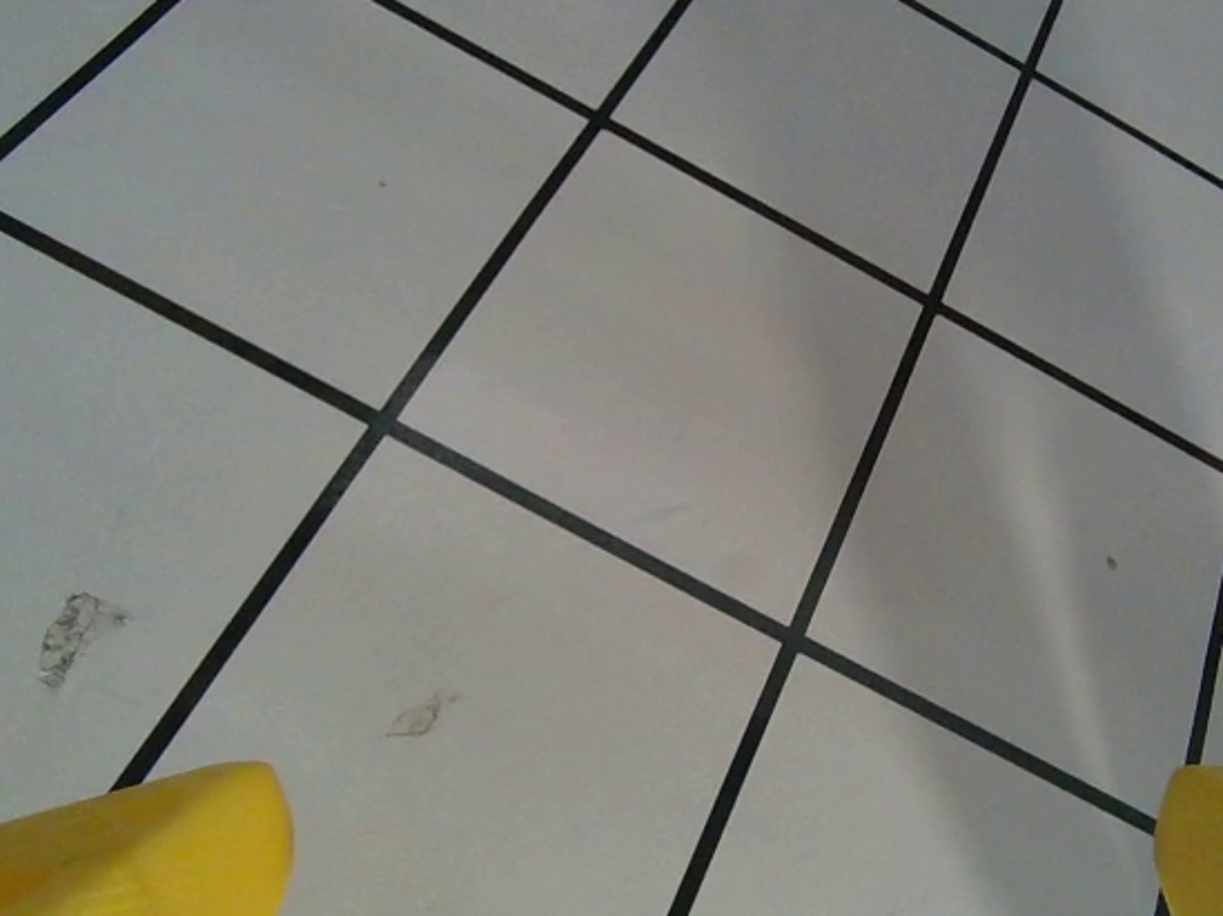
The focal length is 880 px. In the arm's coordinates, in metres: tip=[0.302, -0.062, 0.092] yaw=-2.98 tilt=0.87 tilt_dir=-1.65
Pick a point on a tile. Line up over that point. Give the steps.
Tile: at (493, 861)
Spot straight below the gripper: (597, 820)
Offset right in the image ≈ -0.019 m
Offset up in the image ≈ -0.007 m
Image right, in the arm's axes = (cos(yaw), sin(yaw)) = (cos(-2.98), sin(-2.98)) = (-0.987, -0.161)
Image up, in the arm's axes = (-sin(yaw), cos(yaw)) = (0.161, -0.987)
Move = offset right × image right + offset up × image up = -0.019 × (-0.987, -0.161) + (-0.007) × (0.161, -0.987) = (0.018, 0.010) m
New position = tip + move = (0.302, -0.062) + (0.018, 0.010) = (0.320, -0.052) m
Distance to move = √(0.018² + 0.010²) = 0.021 m
Lined up already (within 0.02 m)? 0.021 ≥ 0.02, so no
